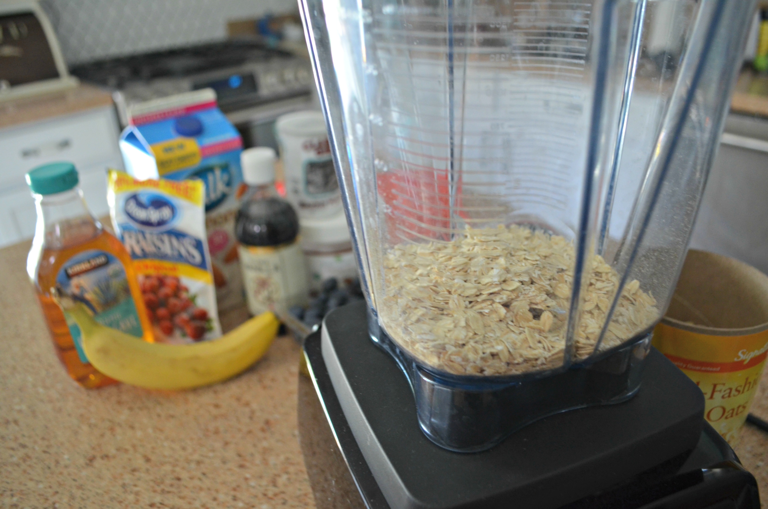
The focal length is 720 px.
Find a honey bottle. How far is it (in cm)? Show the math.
Pixel: (80, 270)
Endpoints: (49, 164), (112, 382)
Size in the image = sqrt((112 - 49)^2 + (382 - 164)^2) = 227 px
Real size ≈ 22.0 cm
Depth = focal length * real size / size in the image = 720 * 22.0 / 227 = 69.8 cm
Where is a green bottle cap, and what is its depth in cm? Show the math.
Pixel: (52, 178)
Endpoints: (27, 182), (77, 174)
Size in the image = sqrt((77 - 27)^2 + (182 - 174)^2) = 51 px
Real size ≈ 4.7 cm
Depth = focal length * real size / size in the image = 720 * 4.7 / 51 = 66.4 cm
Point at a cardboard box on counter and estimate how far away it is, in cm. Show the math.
Pixel: (193, 156)
Endpoints: (163, 97), (243, 302)
Size in the image = sqrt((243 - 163)^2 + (302 - 97)^2) = 220 px
Real size ≈ 25.2 cm
Depth = focal length * real size / size in the image = 720 * 25.2 / 220 = 82.5 cm
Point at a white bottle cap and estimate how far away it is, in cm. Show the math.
Pixel: (325, 233)
Endpoints: (300, 234), (349, 231)
Size in the image = sqrt((349 - 300)^2 + (234 - 231)^2) = 49 px
Real size ≈ 5.5 cm
Depth = focal length * real size / size in the image = 720 * 5.5 / 49 = 80.8 cm
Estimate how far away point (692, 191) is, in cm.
49.3
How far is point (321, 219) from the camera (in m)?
0.840
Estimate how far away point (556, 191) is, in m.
0.528
